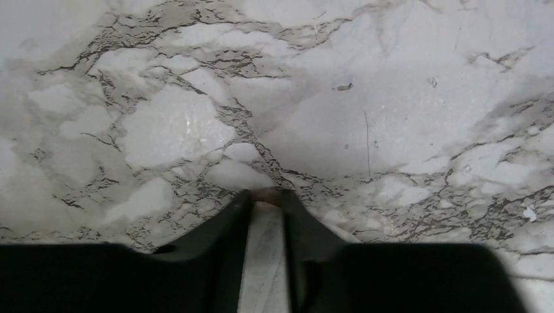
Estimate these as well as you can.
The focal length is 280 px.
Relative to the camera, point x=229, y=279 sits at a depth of 9.3 centimetres.
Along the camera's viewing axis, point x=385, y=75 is 14.5 centimetres out.
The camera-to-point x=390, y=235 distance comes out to 15.7 centimetres.
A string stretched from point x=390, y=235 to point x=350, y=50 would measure 10.2 centimetres.
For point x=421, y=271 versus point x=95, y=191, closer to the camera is point x=421, y=271.
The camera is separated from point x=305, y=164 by 15.1 centimetres.
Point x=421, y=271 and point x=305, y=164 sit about 11.9 centimetres from each other.
